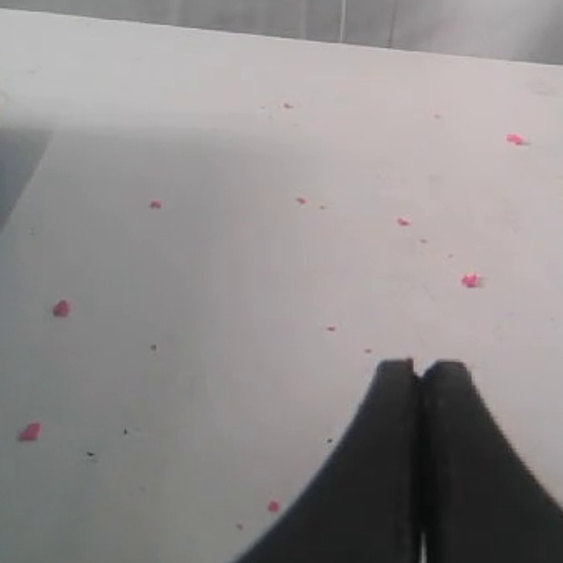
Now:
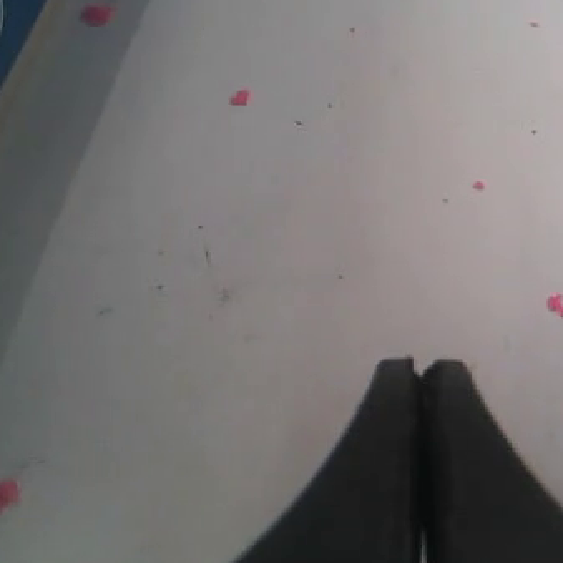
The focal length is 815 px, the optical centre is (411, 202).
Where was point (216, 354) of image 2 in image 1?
out of view
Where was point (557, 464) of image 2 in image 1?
out of view
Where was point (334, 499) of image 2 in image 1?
on the gripper
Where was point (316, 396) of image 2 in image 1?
out of view
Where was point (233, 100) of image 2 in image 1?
[21, 435]
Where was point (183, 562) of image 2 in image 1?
out of view
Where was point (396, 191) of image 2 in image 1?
[188, 523]
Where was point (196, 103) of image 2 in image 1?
out of view
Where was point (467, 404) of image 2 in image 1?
on the gripper
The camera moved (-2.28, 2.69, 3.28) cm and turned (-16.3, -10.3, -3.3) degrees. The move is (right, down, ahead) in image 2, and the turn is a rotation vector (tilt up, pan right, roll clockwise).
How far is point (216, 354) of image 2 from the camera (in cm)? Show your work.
Match in image 1: out of view, so can't triangulate
Depth ≈ 24.5 cm
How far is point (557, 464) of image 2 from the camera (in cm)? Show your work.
Match in image 1: out of view, so can't triangulate
Depth ≈ 23.2 cm
